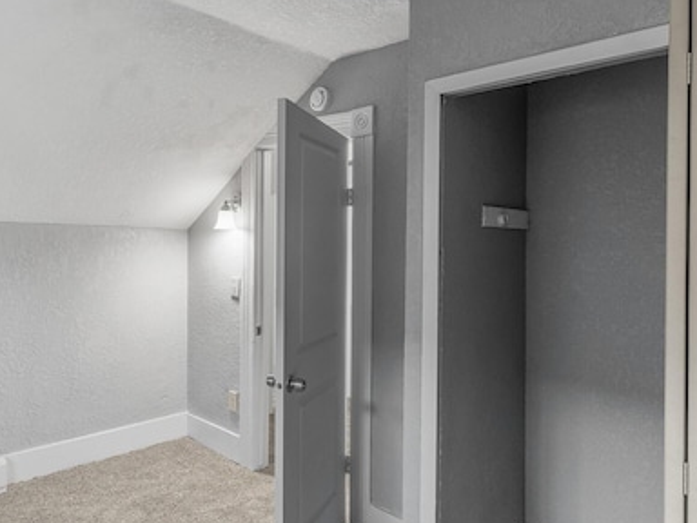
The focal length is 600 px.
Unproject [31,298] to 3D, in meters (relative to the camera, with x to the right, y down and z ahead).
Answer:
(-1.76, 0.21, 3.17)

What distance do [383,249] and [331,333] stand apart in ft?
1.42

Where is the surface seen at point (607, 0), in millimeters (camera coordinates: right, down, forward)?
(696, -710, 1745)

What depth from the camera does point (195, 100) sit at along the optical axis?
9.41 feet

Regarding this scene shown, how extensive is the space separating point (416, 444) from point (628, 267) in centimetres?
100

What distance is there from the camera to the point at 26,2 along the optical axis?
6.69ft

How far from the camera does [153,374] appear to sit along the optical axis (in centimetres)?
377

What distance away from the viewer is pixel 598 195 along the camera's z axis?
2.37m

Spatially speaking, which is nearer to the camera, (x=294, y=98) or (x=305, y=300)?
(x=305, y=300)

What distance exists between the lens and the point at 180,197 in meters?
3.54

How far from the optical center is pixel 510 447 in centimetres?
249

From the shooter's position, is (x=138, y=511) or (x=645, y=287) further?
(x=138, y=511)

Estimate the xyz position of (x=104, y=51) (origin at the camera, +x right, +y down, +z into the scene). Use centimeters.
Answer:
(-100, -86, 239)

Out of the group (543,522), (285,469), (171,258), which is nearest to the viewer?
(285,469)

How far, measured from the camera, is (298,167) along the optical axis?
2.23 meters

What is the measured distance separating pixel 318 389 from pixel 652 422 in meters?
1.22

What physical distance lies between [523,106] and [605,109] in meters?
0.30

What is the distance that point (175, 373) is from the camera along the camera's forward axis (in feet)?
12.8

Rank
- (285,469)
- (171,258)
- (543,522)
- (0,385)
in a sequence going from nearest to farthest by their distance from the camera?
(285,469)
(543,522)
(0,385)
(171,258)

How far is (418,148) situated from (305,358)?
2.97 ft

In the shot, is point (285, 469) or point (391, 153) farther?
point (391, 153)

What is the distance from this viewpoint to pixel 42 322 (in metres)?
3.22

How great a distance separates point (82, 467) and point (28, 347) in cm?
78
